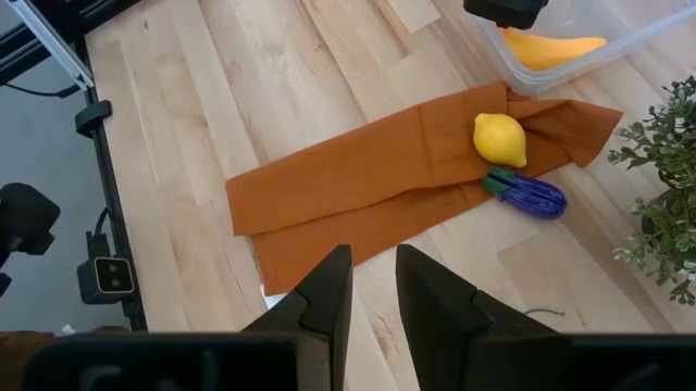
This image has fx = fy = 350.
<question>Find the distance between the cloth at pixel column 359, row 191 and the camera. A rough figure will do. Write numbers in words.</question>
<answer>Thirty-eight centimetres.</answer>
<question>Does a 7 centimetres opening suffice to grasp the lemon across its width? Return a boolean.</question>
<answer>True</answer>
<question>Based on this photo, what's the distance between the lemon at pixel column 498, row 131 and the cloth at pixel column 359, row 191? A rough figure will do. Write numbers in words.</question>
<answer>Fifteen centimetres.</answer>
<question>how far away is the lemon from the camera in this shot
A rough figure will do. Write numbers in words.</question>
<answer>Thirty-three centimetres.</answer>
